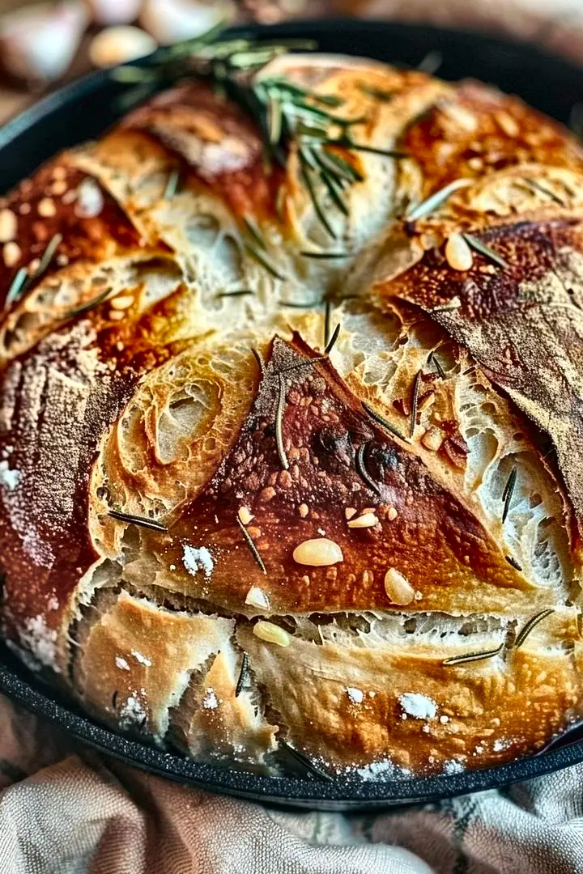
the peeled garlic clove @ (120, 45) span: 2.8cm
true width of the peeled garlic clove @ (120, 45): 1.6cm
